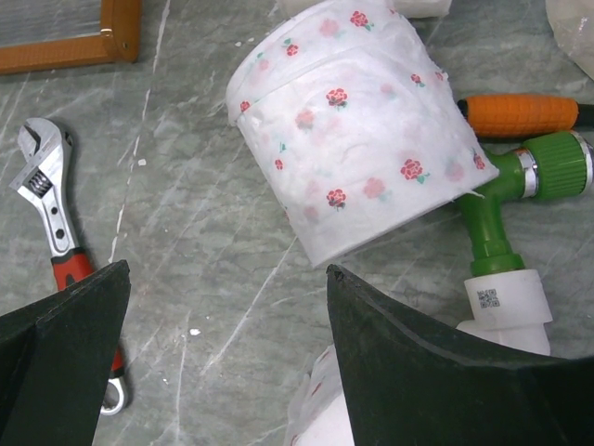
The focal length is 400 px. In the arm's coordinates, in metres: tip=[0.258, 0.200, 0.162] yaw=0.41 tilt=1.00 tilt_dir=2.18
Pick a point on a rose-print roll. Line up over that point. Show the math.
Rose-print roll: pixel (343, 111)
Going straight down, the gripper lands at: (293, 266)
Gap right in the picture ~ 0.043 m
Gap up in the picture ~ 0.073 m
Picture right, in the arm's axes = (cos(yaw), sin(yaw)) = (cos(0.41), sin(0.41)) = (0.917, 0.399)
Picture up, in the arm's axes = (-sin(yaw), cos(yaw)) = (-0.399, 0.917)
Move = gap right * picture right + gap up * picture up = 0.043 * (0.917, 0.399) + 0.073 * (-0.399, 0.917) = (0.010, 0.084) m
Target = tip + move = (0.258, 0.200) + (0.010, 0.084) = (0.268, 0.284) m
Distance to move = sqrt(0.010**2 + 0.084**2) = 0.085 m
Lined up before the move (within 0.02 m)? 0.085 >= 0.02, so no
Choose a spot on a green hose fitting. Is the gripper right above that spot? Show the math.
Green hose fitting: pixel (548, 169)
Going straight down, the gripper lands at: (293, 266)
Gap right in the picture ~ 0.152 m
Gap up in the picture ~ 0.055 m
Picture right, in the arm's axes = (cos(yaw), sin(yaw)) = (cos(0.41), sin(0.41)) = (0.917, 0.399)
Picture up, in the arm's axes = (-sin(yaw), cos(yaw)) = (-0.399, 0.917)
Move = gap right * picture right + gap up * picture up = 0.152 * (0.917, 0.399) + 0.055 * (-0.399, 0.917) = (0.117, 0.111) m
Target = tip + move = (0.258, 0.200) + (0.117, 0.111) = (0.375, 0.311) m
Distance to move = sqrt(0.117**2 + 0.111**2) = 0.161 m
Lined up (within 0.02 m)? 0.161 >= 0.02, so no
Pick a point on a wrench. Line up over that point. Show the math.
Wrench: pixel (43, 139)
Going straight down, the gripper lands at: (293, 266)
Gap right in the picture ~ -0.209 m
Gap up in the picture ~ 0.105 m
Picture right, in the arm's axes = (cos(yaw), sin(yaw)) = (cos(0.41), sin(0.41)) = (0.917, 0.399)
Picture up, in the arm's axes = (-sin(yaw), cos(yaw)) = (-0.399, 0.917)
Move = gap right * picture right + gap up * picture up = -0.209 * (0.917, 0.399) + 0.105 * (-0.399, 0.917) = (-0.234, 0.013) m
Target = tip + move = (0.258, 0.200) + (-0.234, 0.013) = (0.024, 0.213) m
Distance to move = sqrt((-0.234)**2 + 0.013**2) = 0.234 m
Lined up before the move (within 0.02 m)? 0.234 >= 0.02, so no
